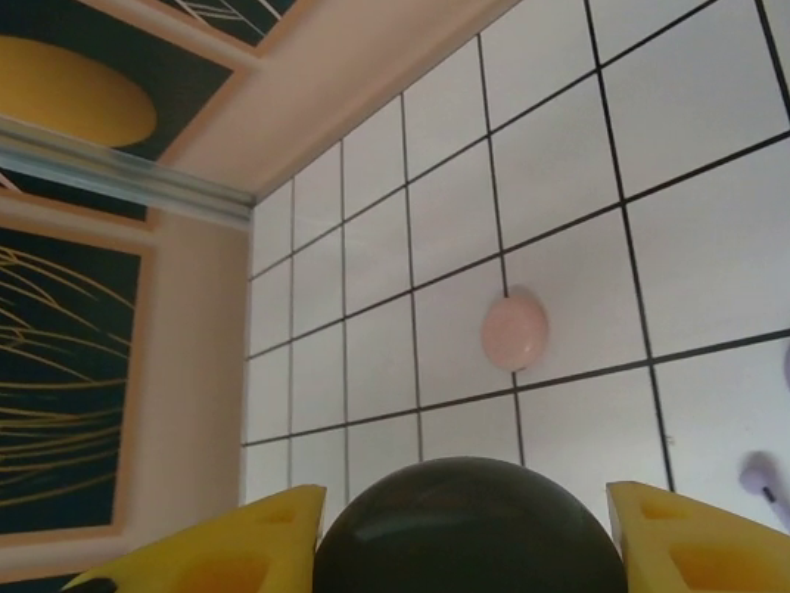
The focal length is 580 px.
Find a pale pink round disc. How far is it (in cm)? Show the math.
Position in the image: (513, 332)
Edge pixels: (481, 329), (549, 329)
Size in pixels = 549 − 481 = 68 px
Physical size ≈ 4.8 cm
Depth = focal length × physical size / size in pixels = 580 × 4.8 / 68 = 40.9 cm
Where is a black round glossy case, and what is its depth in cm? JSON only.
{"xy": [466, 549], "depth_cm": 8.3}
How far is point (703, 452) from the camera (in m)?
0.300
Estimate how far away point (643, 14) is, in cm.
37.1
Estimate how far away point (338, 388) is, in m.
0.546
